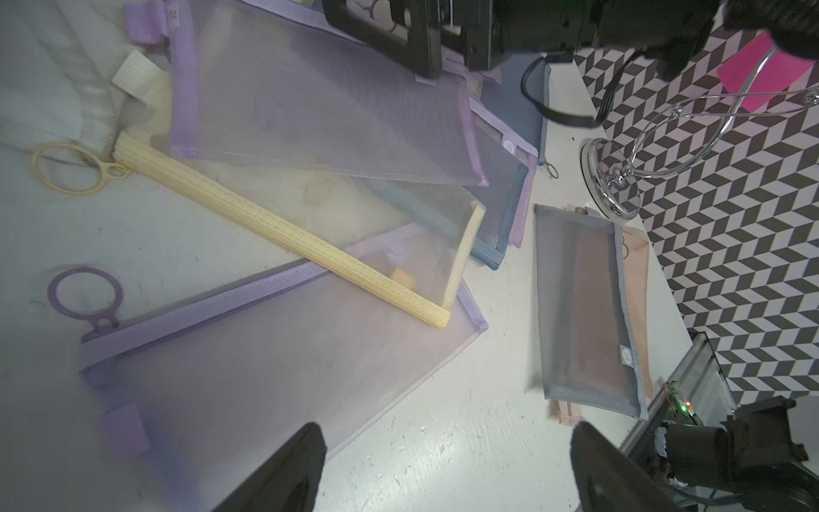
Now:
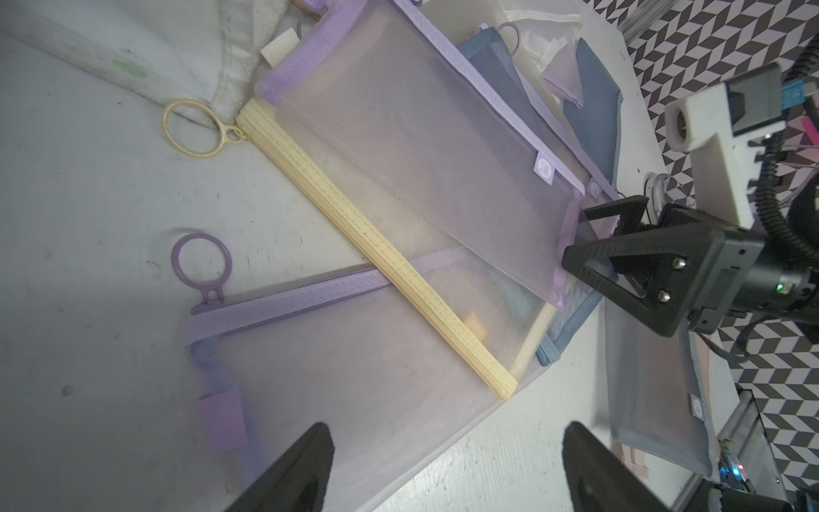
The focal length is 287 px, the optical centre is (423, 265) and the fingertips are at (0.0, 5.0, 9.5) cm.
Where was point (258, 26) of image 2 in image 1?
[101, 63]
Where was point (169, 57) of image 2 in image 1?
[28, 105]
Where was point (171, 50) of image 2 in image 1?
[29, 98]
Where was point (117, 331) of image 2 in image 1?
[2, 370]
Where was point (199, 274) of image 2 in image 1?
[88, 306]
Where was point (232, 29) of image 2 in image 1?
[74, 70]
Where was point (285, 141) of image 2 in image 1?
[169, 163]
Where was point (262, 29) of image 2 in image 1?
[106, 62]
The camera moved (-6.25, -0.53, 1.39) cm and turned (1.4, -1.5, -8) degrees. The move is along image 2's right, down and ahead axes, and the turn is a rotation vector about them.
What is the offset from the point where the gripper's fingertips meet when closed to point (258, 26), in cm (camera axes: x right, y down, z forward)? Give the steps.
In image 1: (101, 63)
Lens distortion: small
Without the rotation = (101, 63) rotated by (-1.4, 1.5, 8) degrees = (152, 38)
Parallax in x = 152 − 258 = -106 px
Pixels from centre = 152 − 423 = -271 px
Depth = (focal length × move right − pixels from centre × move ahead) ÷ parallax = (287 × (-6.25) − (-271) × 1.39) ÷ (-106) = (-1793.75 − (-376.69)) ÷ (-106) = -1417.06 ÷ (-106) = 13.4 cm
Right of the camera ≈ -7.8 cm
Down from the camera ≈ -10.6 cm
Offset = (right, down, depth) − fingertips = (-7.8, -10.6, 13.4) − (0.0, 5.0, 9.5) = (-7.8, -15.6, 3.9) cm
Between the fingers? no
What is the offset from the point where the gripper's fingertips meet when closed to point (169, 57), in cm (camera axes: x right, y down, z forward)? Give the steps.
In image 1: (28, 105)
Lens distortion: small
Without the rotation = (28, 105) rotated by (-1.4, 1.5, 8) degrees = (79, 69)
Parallax in x = 79 − 169 = -90 px
Pixels from centre = 79 − 423 = -344 px
Depth = (focal length × move right − pixels from centre × move ahead) ÷ parallax = (287 × (-6.25) − (-344) × 1.39) ÷ (-90) = (-1793.75 − (-478.16)) ÷ (-90) = -1315.59 ÷ (-90) = 14.6 cm
Right of the camera ≈ -13.0 cm
Down from the camera ≈ -10.0 cm
Offset = (right, down, depth) − fingertips = (-13.0, -10.0, 14.6) − (0.0, 5.0, 9.5) = (-13.0, -15.0, 5.1) cm
Between the fingers? no
